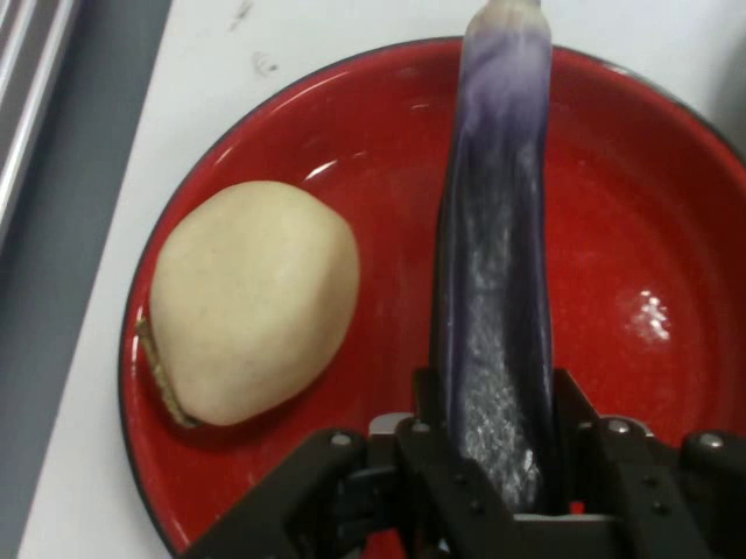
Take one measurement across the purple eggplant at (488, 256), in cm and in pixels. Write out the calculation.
Physical span ≈ 2.7 cm
Endpoints: (436, 258), (544, 255)
Span in the image = √((544 - 436)² + (258 - 255)²) = 108 px
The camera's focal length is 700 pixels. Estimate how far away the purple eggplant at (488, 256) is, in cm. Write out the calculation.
Distance from the camera = focal length × physical span / span in the image = 700 × 2.7 / 108 = 17.5 cm
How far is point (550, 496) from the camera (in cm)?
15.6
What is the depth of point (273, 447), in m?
0.27
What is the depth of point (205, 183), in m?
0.27
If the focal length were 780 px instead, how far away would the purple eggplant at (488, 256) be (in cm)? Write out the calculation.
Distance from the camera = focal length × physical span / span in the image = 780 × 2.7 / 108 = 19.5 cm
